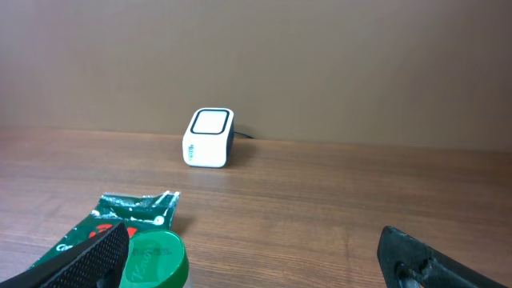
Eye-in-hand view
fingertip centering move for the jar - 61 millimeters left, 64 millimeters down
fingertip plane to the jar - 44 millimeters
